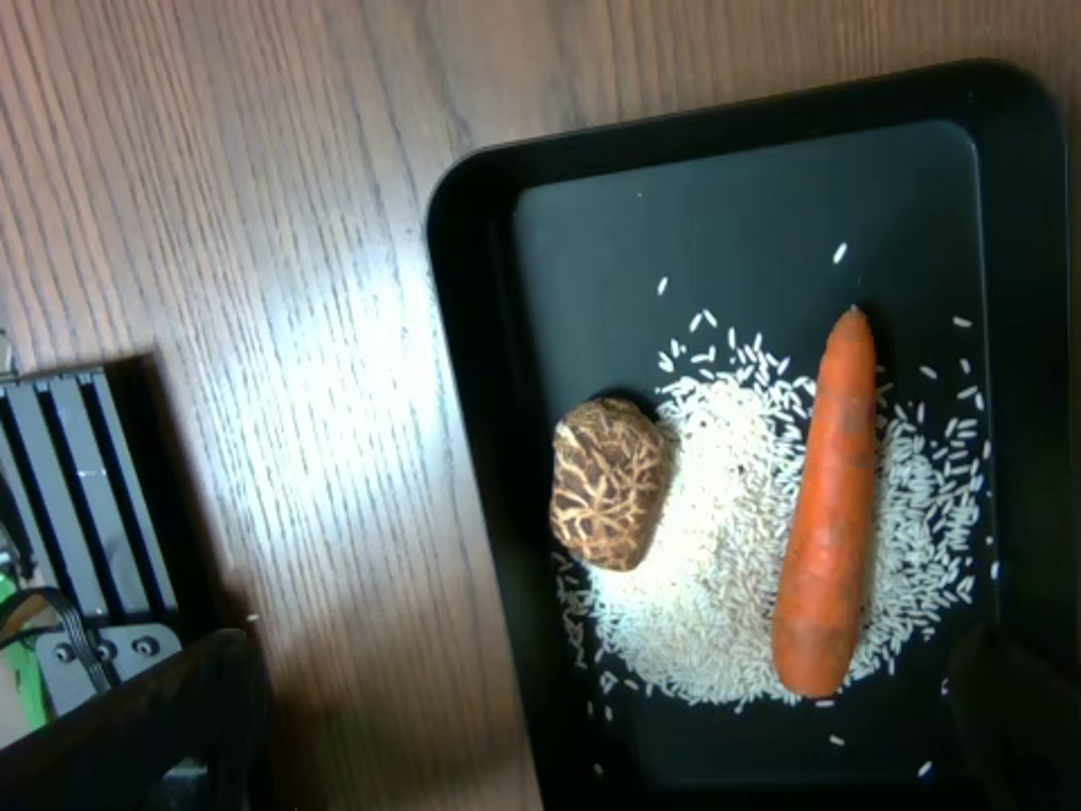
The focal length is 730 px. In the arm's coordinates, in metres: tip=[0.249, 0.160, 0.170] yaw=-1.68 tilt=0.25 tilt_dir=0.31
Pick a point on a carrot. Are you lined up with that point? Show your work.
Carrot: pixel (820, 582)
Where the gripper would land: (656, 393)
Gap right in the image ≈ 0.059 m
Gap up in the image ≈ -0.059 m
Image right, in the arm's axes = (cos(yaw), sin(yaw)) = (cos(-1.68), sin(-1.68)) = (-0.109, -0.994)
Image up, in the arm's axes = (-sin(yaw), cos(yaw)) = (0.994, -0.109)
Move = gap right × image right + gap up × image up = 0.059 × (-0.109, -0.994) + (-0.059) × (0.994, -0.109) = (-0.065, -0.052) m
Goal = tip + move = (0.249, 0.160) + (-0.065, -0.052) = (0.184, 0.108) m
Length of the move = √((-0.065)² + (-0.052)²) = 0.083 m
Lined up (within 0.02 m)? 0.083 ≥ 0.02, so no
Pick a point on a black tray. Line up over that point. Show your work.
Black tray: pixel (901, 165)
Where the gripper would land: (656, 393)
Gap right in the image ≈ 0.078 m
Gap up in the image ≈ 0.079 m
Image right, in the arm's axes = (cos(yaw), sin(yaw)) = (cos(-1.68), sin(-1.68)) = (-0.109, -0.994)
Image up, in the arm's axes = (-sin(yaw), cos(yaw)) = (0.994, -0.109)
Move = gap right × image right + gap up × image up = 0.078 × (-0.109, -0.994) + 0.079 × (0.994, -0.109) = (0.070, -0.086) m
Goal = tip + move = (0.249, 0.160) + (0.070, -0.086) = (0.319, 0.074) m
Length of the move = √(0.070² + (-0.086)²) = 0.111 m
Lined up to begin with (within 0.02 m)? 0.111 ≥ 0.02, so no
